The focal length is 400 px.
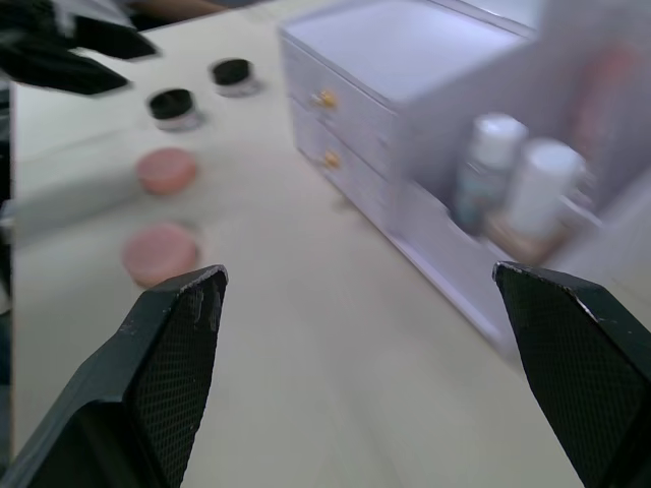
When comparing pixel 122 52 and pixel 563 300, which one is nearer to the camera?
pixel 563 300

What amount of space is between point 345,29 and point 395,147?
13.0 cm

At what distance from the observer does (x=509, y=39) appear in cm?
27.4

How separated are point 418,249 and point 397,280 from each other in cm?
2.7

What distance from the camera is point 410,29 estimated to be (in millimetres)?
304

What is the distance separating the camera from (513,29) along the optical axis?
0.908 feet

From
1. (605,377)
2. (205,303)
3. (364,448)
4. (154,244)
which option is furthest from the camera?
(154,244)

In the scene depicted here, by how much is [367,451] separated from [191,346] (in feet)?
0.572

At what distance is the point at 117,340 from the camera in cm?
6.2

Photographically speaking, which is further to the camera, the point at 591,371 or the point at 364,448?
the point at 364,448

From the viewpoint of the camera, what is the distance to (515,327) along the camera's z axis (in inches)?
3.62

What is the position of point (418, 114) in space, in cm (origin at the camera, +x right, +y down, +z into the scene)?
(5.6, -7.8, 24.2)

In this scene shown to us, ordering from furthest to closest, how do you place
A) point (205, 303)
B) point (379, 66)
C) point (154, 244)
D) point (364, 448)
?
1. point (154, 244)
2. point (379, 66)
3. point (364, 448)
4. point (205, 303)

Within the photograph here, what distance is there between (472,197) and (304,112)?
17.0 centimetres

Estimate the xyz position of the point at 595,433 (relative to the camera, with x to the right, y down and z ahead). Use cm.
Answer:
(4.5, 3.2, 6.6)

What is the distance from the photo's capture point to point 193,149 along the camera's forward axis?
0.427 m

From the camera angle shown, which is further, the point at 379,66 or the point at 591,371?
the point at 379,66

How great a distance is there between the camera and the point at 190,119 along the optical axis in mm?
460

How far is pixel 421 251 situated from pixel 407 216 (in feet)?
0.091

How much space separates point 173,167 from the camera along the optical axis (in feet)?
1.258

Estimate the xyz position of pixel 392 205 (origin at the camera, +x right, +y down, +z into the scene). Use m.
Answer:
(0.046, -0.026, 0.286)

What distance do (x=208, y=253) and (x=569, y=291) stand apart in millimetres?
288

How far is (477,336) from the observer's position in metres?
0.258
